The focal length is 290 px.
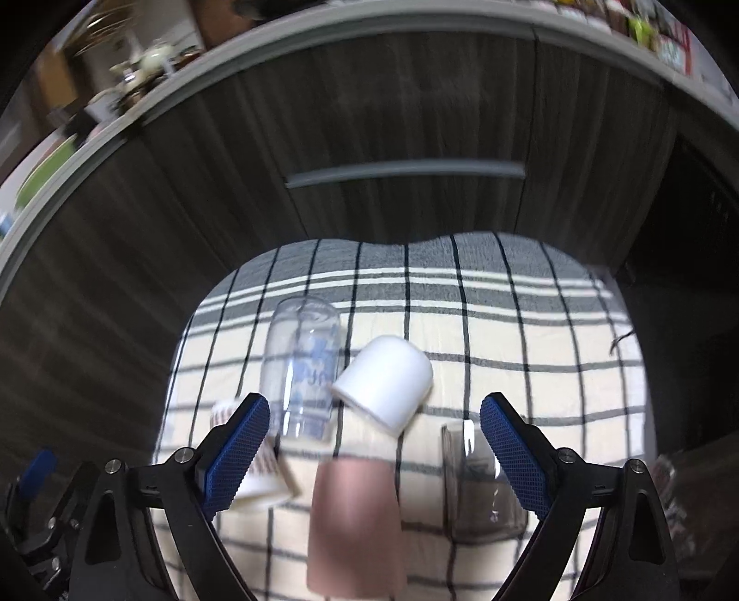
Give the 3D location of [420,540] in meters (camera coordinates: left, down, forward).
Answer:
(-0.040, 0.188, 0.184)

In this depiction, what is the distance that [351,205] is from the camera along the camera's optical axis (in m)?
0.70

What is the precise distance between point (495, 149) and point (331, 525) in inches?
27.29

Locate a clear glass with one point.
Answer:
(481, 481)

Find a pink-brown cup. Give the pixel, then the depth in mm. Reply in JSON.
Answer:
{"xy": [356, 527], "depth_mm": 150}

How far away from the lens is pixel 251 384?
11.40 inches

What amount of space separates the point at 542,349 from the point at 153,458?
1.577 feet

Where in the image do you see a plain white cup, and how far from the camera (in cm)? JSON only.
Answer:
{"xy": [384, 379], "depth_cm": 20.2}

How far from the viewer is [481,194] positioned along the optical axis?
619 mm

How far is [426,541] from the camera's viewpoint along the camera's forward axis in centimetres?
18.3

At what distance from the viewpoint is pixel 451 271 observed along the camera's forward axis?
0.33m

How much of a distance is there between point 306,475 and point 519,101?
70.6 cm

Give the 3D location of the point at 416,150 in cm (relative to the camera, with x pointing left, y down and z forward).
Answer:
(-9.4, -37.3, 55.0)

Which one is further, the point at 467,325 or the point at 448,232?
the point at 448,232

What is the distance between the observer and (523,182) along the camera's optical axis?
0.56 metres

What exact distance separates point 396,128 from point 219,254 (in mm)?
755

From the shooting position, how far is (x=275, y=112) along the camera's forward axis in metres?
0.48

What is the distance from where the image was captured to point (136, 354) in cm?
57.2

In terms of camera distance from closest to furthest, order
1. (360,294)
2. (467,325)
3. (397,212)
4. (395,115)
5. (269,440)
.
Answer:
(269,440)
(467,325)
(360,294)
(395,115)
(397,212)
